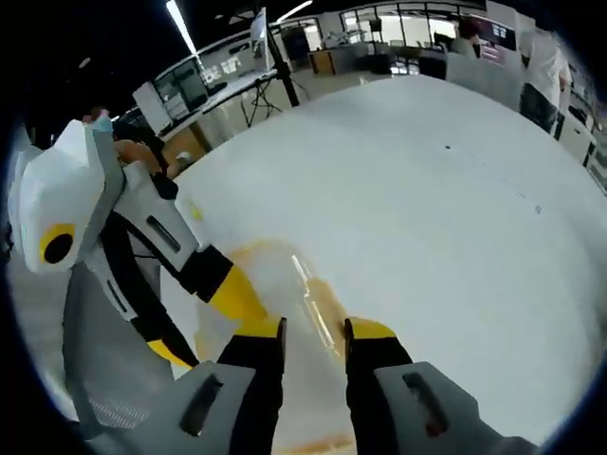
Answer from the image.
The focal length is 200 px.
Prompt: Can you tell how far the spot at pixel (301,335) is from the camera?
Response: 18.7 cm

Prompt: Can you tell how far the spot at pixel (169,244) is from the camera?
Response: 8.7 cm

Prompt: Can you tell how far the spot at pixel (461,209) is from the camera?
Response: 21.7 cm

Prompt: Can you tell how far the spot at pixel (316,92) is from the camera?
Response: 284.3 cm

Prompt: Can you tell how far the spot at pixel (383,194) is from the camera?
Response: 26.5 cm

